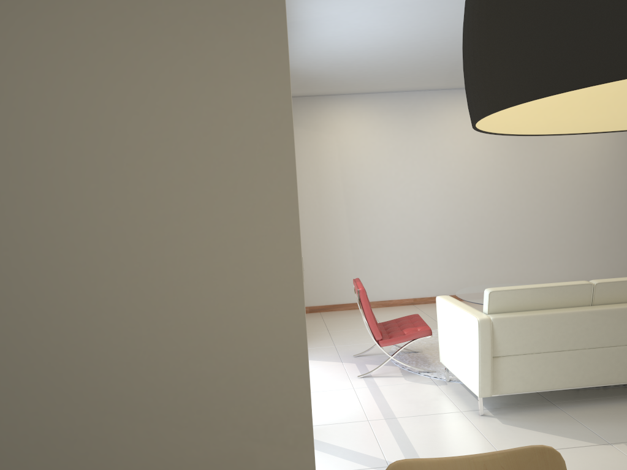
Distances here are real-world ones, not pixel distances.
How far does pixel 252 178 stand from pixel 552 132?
1375mm

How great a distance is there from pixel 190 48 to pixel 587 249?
787cm

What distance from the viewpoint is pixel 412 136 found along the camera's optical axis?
8039 millimetres

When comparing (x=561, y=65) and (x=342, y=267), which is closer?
(x=561, y=65)

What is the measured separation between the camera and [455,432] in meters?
3.76

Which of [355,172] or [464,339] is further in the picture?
[355,172]

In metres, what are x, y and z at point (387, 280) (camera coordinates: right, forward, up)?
(1.09, 8.13, -0.68)

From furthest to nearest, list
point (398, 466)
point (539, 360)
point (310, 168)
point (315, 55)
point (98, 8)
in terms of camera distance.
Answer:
point (310, 168)
point (315, 55)
point (539, 360)
point (98, 8)
point (398, 466)

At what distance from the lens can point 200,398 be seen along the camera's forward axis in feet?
7.06

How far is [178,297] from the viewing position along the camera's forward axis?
6.97ft

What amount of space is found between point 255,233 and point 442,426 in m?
2.47

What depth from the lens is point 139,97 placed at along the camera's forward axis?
207 centimetres

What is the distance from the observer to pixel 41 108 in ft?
6.72

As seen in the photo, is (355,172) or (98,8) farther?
(355,172)

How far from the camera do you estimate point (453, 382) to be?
475 cm

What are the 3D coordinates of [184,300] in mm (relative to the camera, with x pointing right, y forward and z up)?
(-502, 2128, -254)

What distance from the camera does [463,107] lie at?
807 centimetres

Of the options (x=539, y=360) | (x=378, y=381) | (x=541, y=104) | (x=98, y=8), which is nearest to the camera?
(x=541, y=104)

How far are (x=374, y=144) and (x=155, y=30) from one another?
6.16 metres

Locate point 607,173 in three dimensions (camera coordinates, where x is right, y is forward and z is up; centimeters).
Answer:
(452, 830, 95)

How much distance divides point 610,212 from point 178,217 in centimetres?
805

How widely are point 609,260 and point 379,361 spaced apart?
16.2ft

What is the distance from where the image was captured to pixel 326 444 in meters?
3.71
